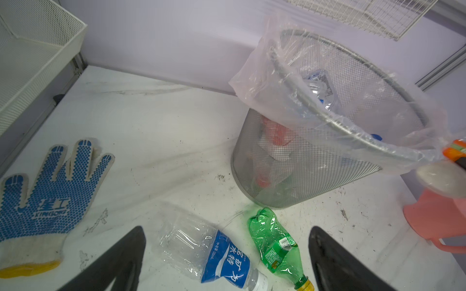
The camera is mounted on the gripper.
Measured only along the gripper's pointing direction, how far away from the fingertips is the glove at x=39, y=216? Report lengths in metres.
0.137m
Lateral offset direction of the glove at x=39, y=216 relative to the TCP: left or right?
left
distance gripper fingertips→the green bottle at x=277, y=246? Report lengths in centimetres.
30.2cm
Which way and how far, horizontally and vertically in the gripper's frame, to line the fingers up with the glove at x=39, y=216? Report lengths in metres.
left: 0.316m and down: 0.140m
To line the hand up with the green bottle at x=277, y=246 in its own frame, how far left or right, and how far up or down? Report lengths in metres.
right: 0.103m and down: 0.242m
